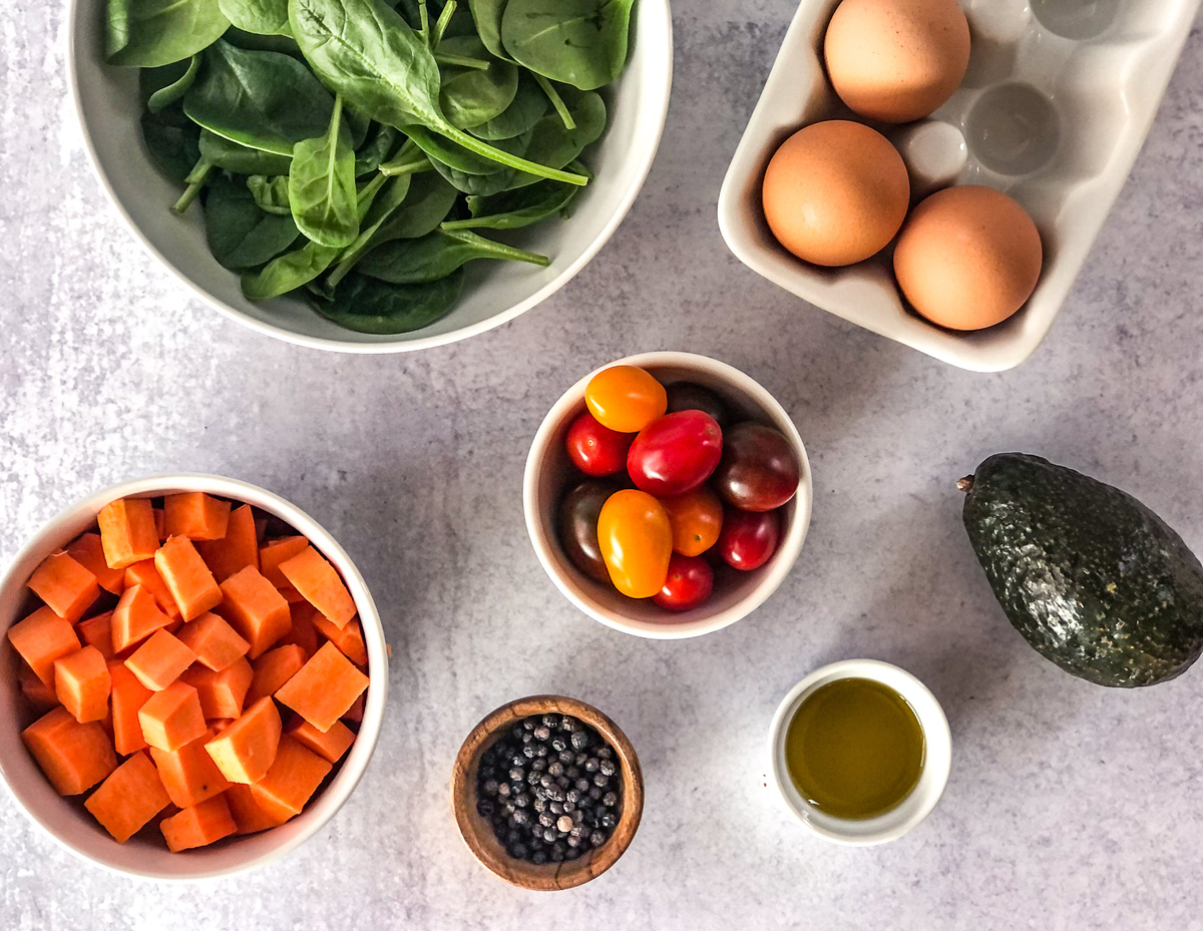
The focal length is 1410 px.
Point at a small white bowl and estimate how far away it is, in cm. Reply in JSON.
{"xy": [645, 610], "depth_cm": 45.1}
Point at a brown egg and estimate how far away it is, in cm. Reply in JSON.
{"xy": [835, 192], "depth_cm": 41.1}
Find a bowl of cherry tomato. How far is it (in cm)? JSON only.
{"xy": [668, 494], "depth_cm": 43.7}
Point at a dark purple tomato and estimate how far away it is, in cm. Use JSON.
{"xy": [584, 527], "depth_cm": 44.5}
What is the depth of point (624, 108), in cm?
42.8
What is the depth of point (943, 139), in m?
0.43
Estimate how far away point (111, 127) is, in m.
0.41
